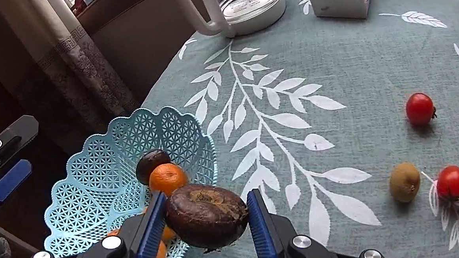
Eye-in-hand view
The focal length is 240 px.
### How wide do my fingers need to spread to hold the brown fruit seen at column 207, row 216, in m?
Roughly 0.037 m

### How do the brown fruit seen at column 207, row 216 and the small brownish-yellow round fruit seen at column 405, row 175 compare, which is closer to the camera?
The brown fruit

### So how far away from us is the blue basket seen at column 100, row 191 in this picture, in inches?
Roughly 11.3 in

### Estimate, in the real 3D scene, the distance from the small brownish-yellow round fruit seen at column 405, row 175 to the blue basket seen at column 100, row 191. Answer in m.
Roughly 0.323 m

